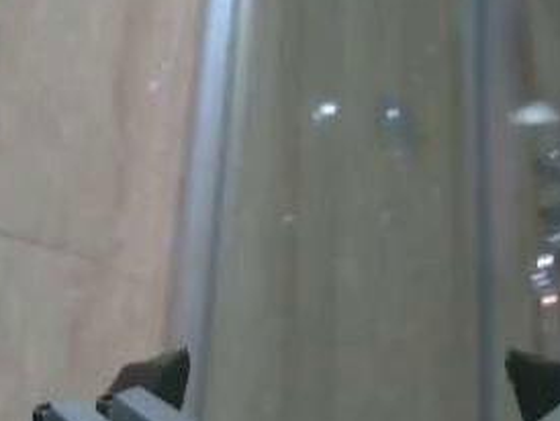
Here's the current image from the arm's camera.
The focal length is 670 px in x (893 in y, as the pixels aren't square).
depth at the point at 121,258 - 71 centimeters
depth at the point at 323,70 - 83 centimeters
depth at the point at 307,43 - 83 centimeters
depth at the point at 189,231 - 75 centimeters
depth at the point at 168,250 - 74 centimeters
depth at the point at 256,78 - 80 centimeters
